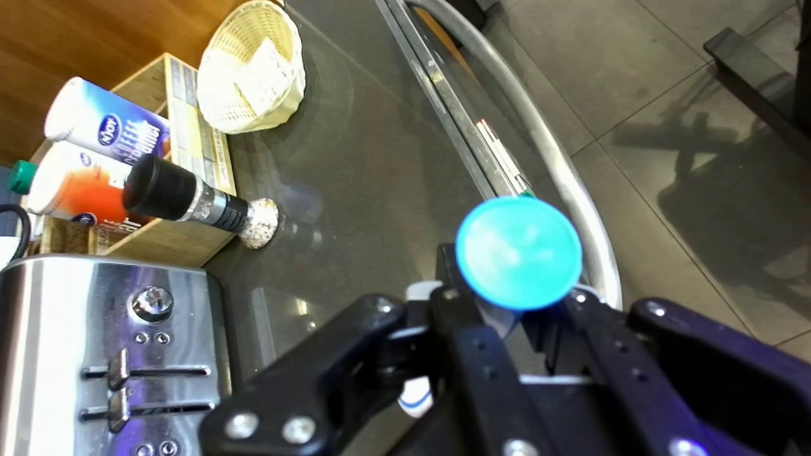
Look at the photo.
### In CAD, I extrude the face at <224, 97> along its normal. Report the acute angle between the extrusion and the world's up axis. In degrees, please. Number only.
57

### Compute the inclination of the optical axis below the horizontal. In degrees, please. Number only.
50

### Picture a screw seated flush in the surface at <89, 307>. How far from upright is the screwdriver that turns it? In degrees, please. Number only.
74

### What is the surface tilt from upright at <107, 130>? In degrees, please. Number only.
6

